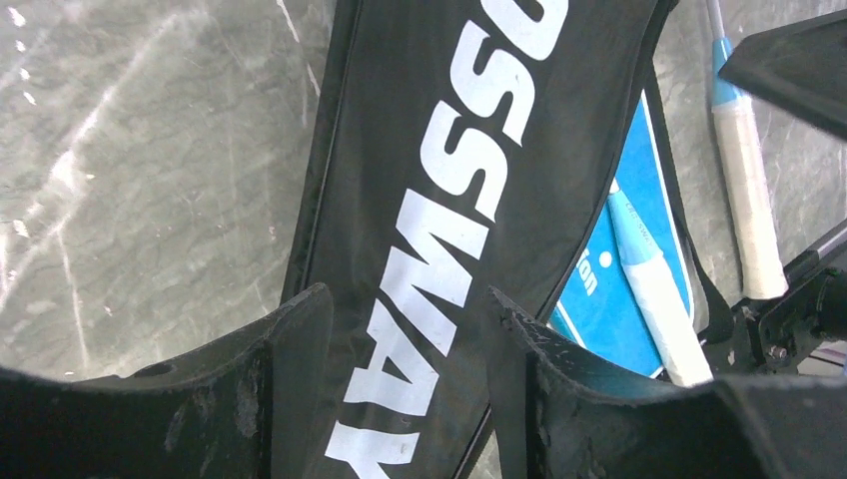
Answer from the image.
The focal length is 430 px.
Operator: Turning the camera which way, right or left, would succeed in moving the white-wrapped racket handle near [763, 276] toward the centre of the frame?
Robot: right
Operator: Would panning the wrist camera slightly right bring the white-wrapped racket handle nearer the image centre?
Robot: yes
